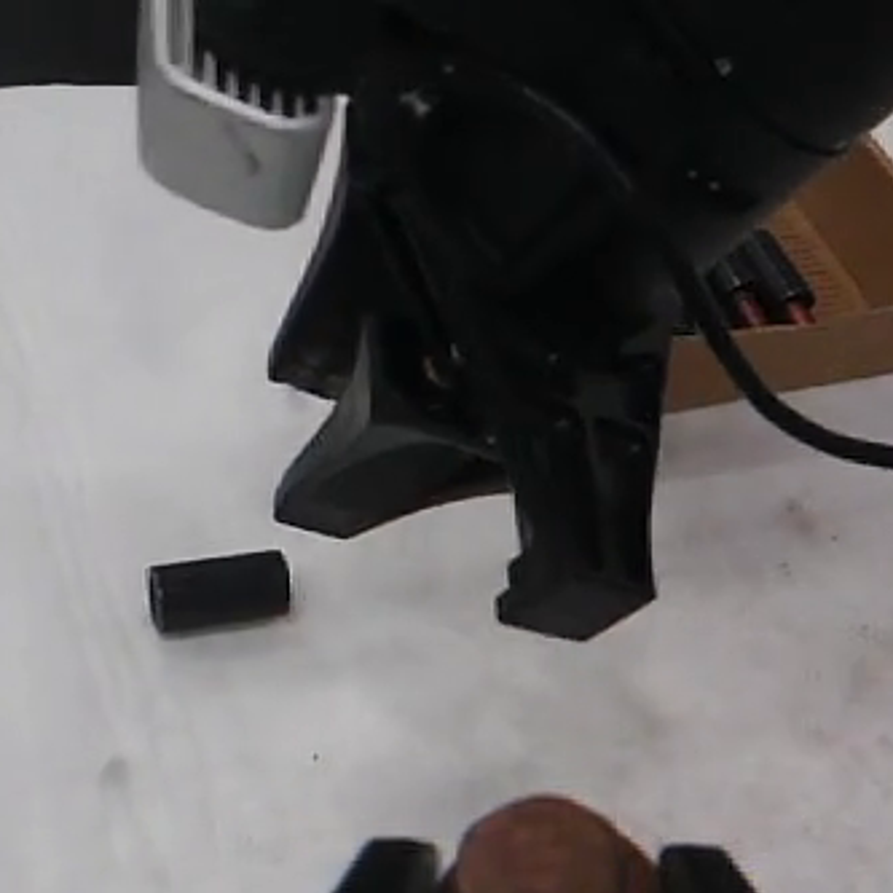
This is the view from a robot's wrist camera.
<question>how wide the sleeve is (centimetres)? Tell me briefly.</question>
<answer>It measures about 1.8 cm.</answer>
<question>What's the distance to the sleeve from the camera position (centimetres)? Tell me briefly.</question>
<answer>33.9 cm from the camera.</answer>
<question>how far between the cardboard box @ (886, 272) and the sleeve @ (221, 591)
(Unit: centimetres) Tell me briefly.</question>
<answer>Just about 28.5 cm.</answer>
